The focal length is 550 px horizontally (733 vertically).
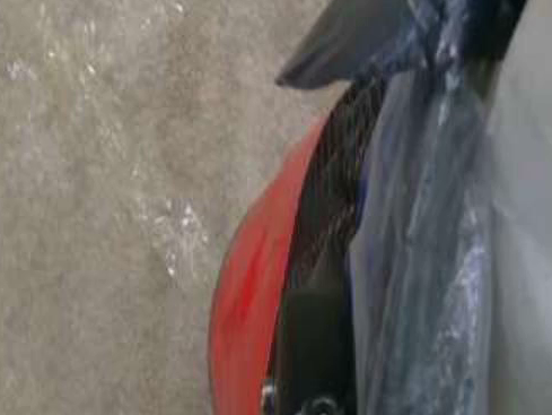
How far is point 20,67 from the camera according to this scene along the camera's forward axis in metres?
0.466

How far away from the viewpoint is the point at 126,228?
1.448 ft

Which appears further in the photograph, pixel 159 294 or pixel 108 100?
pixel 108 100

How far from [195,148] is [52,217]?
0.410 ft

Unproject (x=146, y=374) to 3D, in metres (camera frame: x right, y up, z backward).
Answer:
(-0.096, -0.093, -0.406)

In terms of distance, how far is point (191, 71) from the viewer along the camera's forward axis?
1.699 ft

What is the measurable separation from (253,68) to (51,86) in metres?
0.179

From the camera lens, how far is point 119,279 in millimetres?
425

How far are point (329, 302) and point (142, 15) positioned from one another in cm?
45.1

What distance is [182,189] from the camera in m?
0.468

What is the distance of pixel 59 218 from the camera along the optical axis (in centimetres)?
43.0

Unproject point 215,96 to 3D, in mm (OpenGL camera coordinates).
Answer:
(-55, 74, -515)

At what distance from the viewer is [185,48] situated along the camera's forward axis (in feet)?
1.725

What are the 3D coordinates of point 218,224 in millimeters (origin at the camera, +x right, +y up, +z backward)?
(-48, -11, -465)

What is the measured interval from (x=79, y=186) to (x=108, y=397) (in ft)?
0.424

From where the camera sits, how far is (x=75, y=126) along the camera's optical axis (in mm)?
462

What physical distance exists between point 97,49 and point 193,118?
0.304 ft

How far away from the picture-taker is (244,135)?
1.662 ft
